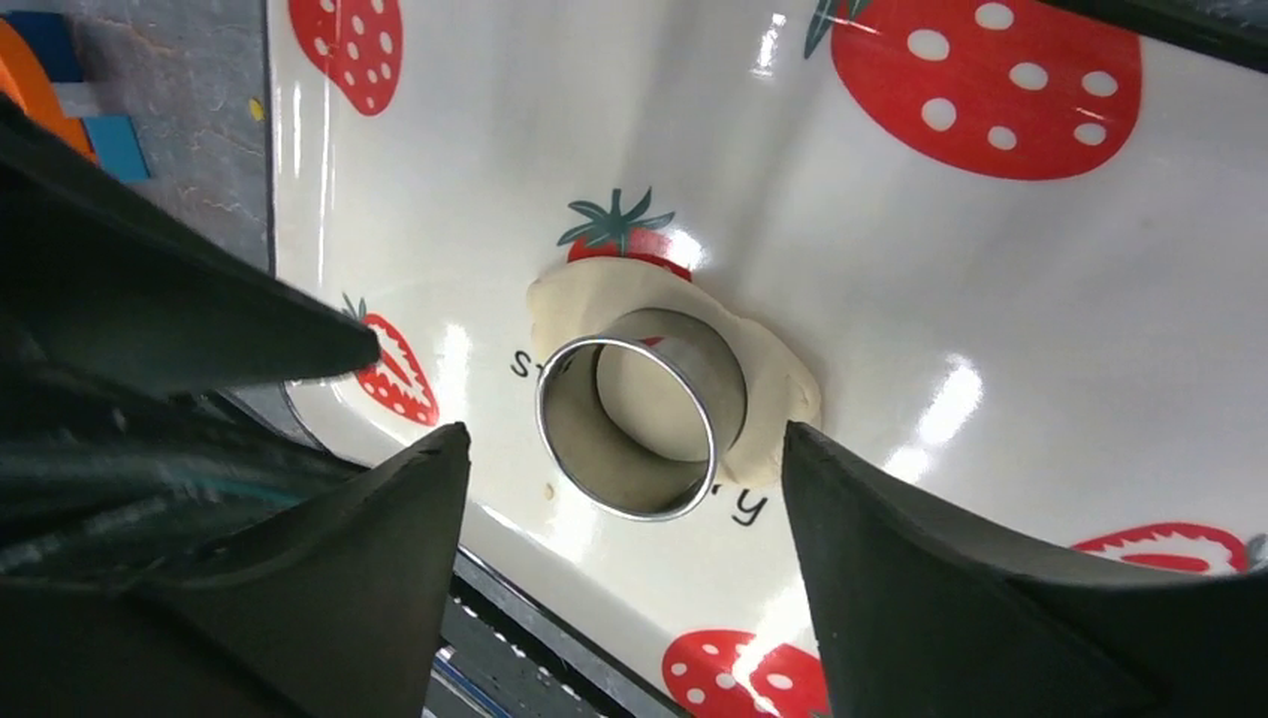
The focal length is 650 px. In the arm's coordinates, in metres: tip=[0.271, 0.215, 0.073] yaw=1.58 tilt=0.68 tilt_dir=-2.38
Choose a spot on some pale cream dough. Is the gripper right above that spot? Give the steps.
Pale cream dough: pixel (592, 290)
Spot straight below the gripper: (696, 372)
Offset right in the picture ≈ -0.048 m
Offset up in the picture ≈ 0.010 m
Picture right, in the arm's axes = (cos(yaw), sin(yaw)) = (cos(1.58), sin(1.58)) = (-0.009, 1.000)
Picture up, in the arm's axes = (-sin(yaw), cos(yaw)) = (-1.000, -0.009)
Move = offset right × picture right + offset up × picture up = -0.048 × (-0.009, 1.000) + 0.010 × (-1.000, -0.009) = (-0.010, -0.048) m
New position = tip + move = (0.271, 0.215) + (-0.010, -0.048) = (0.261, 0.167) m
Length of the move = √((-0.010)² + (-0.048)²) = 0.049 m
Lined up (within 0.02 m)? 0.049 ≥ 0.02, so no
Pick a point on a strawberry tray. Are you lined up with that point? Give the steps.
Strawberry tray: pixel (948, 183)
Spot straight below the gripper: (696, 372)
Offset right in the picture ≈ 0.054 m
Offset up in the picture ≈ 0.053 m
Picture right, in the arm's axes = (cos(yaw), sin(yaw)) = (cos(1.58), sin(1.58)) = (-0.009, 1.000)
Picture up, in the arm's axes = (-sin(yaw), cos(yaw)) = (-1.000, -0.009)
Move = offset right × picture right + offset up × picture up = 0.054 × (-0.009, 1.000) + 0.053 × (-1.000, -0.009) = (-0.053, 0.054) m
New position = tip + move = (0.271, 0.215) + (-0.053, 0.054) = (0.218, 0.269) m
Length of the move = √((-0.053)² + 0.054²) = 0.076 m
Lined up (within 0.02 m)? 0.076 ≥ 0.02, so no
